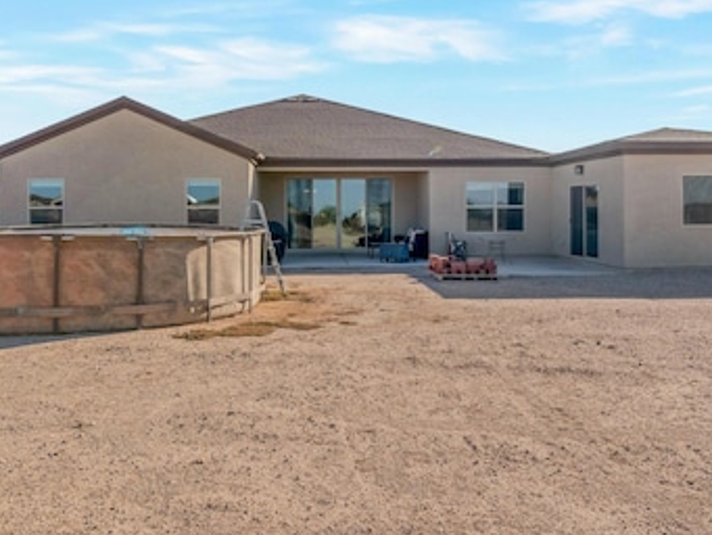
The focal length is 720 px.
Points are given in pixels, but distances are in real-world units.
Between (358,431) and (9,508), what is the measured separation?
98.5 inches

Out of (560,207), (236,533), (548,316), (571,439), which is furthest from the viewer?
(560,207)

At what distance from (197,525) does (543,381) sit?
4190 mm

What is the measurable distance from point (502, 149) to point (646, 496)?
1861 cm

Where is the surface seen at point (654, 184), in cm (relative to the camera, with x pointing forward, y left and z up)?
(1750, -725, 203)

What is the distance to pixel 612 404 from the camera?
6509 millimetres

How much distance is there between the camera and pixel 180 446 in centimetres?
544

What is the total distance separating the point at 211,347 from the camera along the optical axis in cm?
893

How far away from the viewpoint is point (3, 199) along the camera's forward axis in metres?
18.4

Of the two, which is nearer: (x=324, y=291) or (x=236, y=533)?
(x=236, y=533)

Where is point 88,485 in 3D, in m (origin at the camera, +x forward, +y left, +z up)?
(4.70, 1.70, -1.38)

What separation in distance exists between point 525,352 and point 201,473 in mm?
4749

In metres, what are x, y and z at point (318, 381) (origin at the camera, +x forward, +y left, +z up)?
(7.31, 0.38, -1.12)

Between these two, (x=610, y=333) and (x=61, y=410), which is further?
(x=610, y=333)

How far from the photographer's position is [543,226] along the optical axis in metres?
21.3

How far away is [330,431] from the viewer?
577cm

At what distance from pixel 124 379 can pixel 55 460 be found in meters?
2.33

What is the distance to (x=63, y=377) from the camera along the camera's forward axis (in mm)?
7521

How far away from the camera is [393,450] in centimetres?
536

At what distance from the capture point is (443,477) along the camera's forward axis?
4851 mm

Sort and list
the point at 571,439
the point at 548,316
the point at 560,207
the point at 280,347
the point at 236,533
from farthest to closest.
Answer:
the point at 560,207 → the point at 548,316 → the point at 280,347 → the point at 571,439 → the point at 236,533

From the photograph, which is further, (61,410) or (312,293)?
(312,293)

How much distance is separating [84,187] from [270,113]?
9422 millimetres
